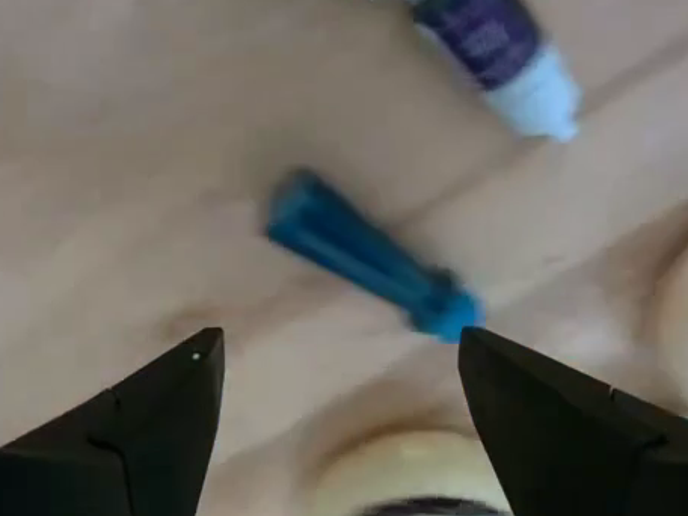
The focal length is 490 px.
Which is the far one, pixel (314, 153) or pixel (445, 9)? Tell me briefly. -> Seen from the camera, of pixel (314, 153) and pixel (445, 9) the further one is pixel (314, 153).
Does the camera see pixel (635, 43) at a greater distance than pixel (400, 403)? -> No.
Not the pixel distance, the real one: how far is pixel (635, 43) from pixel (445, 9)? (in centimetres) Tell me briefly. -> The straight-line distance between pixel (635, 43) and pixel (445, 9) is 6.0 centimetres.
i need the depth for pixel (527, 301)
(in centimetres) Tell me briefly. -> The range from the camera to pixel (527, 301) is 16.6 centimetres.
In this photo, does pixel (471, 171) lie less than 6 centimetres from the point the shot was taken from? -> No.
